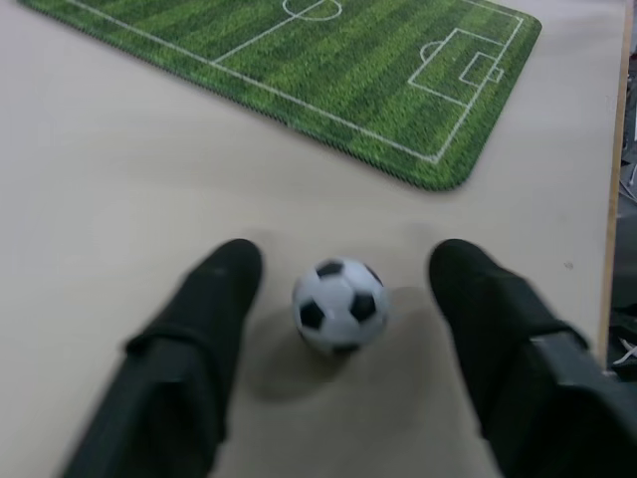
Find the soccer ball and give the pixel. <339, 305>
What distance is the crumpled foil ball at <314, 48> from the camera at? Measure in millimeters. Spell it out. not in view
